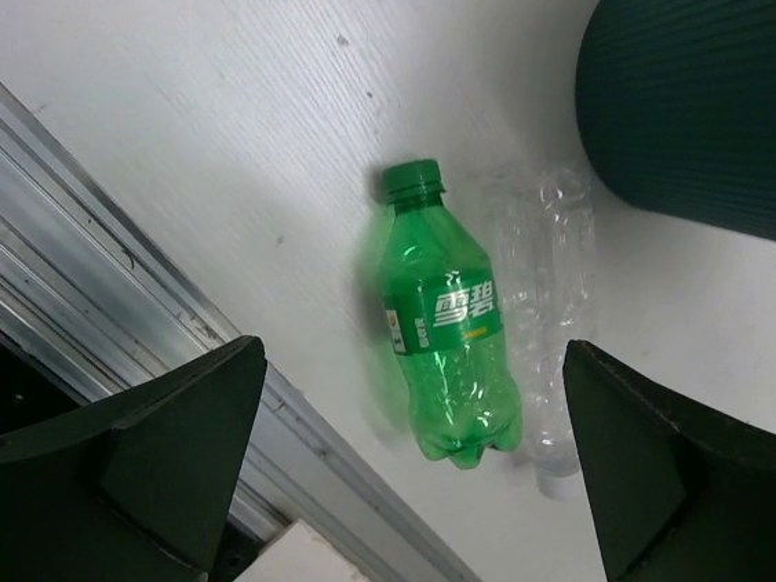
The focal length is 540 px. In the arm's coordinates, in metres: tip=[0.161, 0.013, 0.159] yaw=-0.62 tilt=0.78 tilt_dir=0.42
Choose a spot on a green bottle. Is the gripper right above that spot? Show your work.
Green bottle: pixel (436, 276)
Where the gripper would land: (292, 261)
Offset right in the image ≈ 0.059 m
Offset up in the image ≈ -0.005 m
Image right, in the arm's axes = (cos(yaw), sin(yaw)) = (cos(-0.62), sin(-0.62)) = (0.814, -0.581)
Image up, in the arm's axes = (-sin(yaw), cos(yaw)) = (0.581, 0.814)
Move = offset right * image right + offset up * image up = 0.059 * (0.814, -0.581) + (-0.005) * (0.581, 0.814) = (0.045, -0.038) m
Goal = tip + move = (0.161, 0.013) + (0.045, -0.038) = (0.206, -0.025) m
Distance to move = sqrt(0.045^2 + (-0.038)^2) = 0.059 m
Lined up (within 0.02 m)? 0.059 >= 0.02, so no
